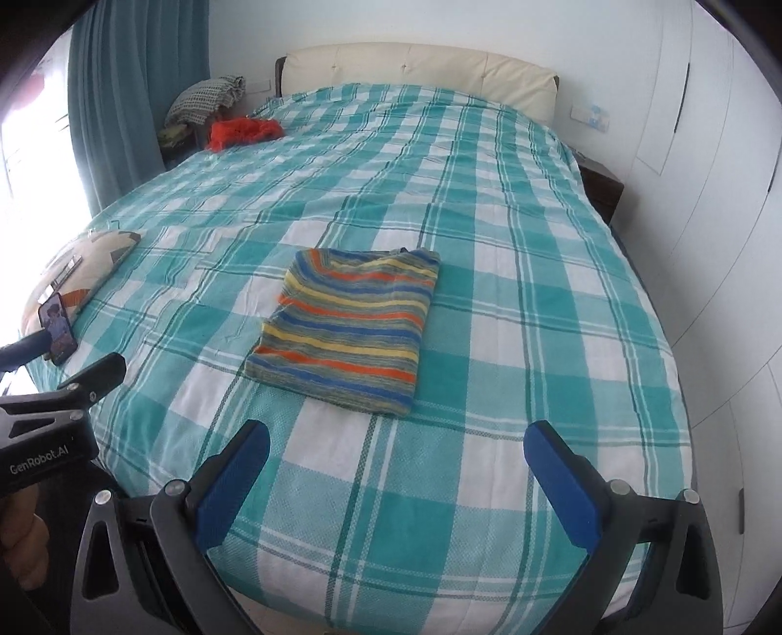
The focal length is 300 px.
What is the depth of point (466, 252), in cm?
49.3
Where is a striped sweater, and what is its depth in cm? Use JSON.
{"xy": [340, 340], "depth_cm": 35.7}
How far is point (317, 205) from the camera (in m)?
0.576
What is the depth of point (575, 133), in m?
1.296
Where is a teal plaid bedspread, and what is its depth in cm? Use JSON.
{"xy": [416, 523], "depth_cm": 23.8}
